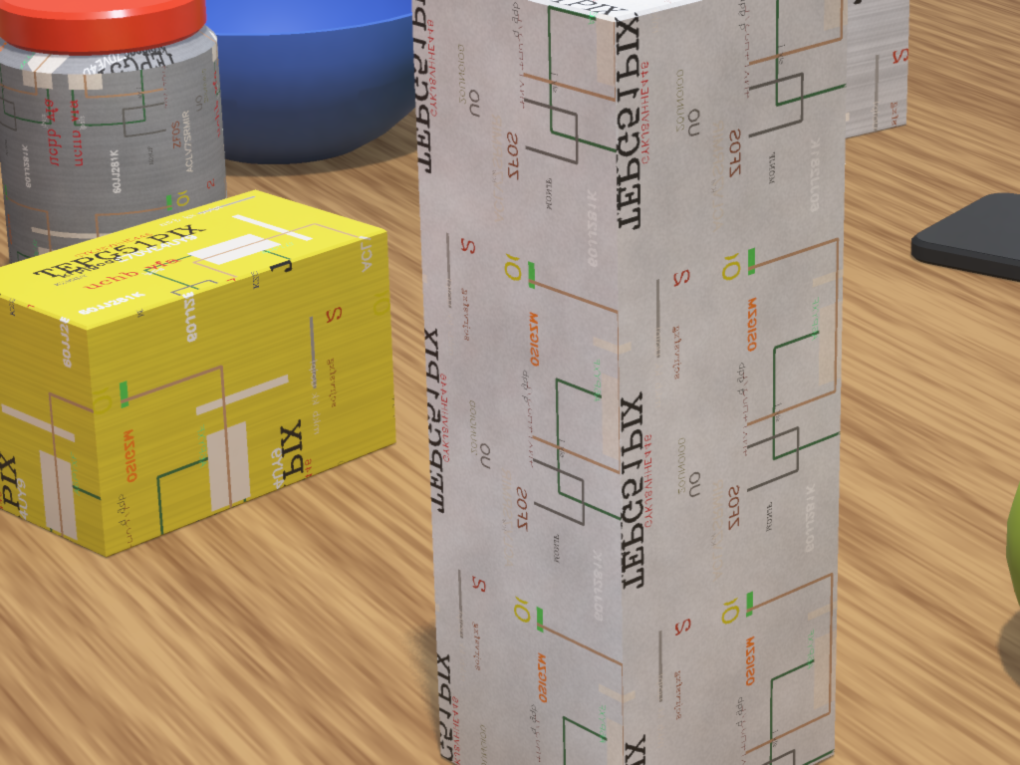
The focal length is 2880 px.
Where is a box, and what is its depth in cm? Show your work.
Position in the image: (190, 367)
Endpoints: (148, 222), (235, 506)
Apparent size = √((235 - 148)² + (506 - 222)²) = 297 px
True size ≈ 9.5 cm
Depth = focal length × true size / apparent size = 2880 × 9.5 / 297 = 92.1 cm
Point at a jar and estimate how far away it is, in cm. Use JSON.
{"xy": [106, 118], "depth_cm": 97.5}
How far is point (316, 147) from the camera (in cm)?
118.1
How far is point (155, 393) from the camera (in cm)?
83.7
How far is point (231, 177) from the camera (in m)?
1.183
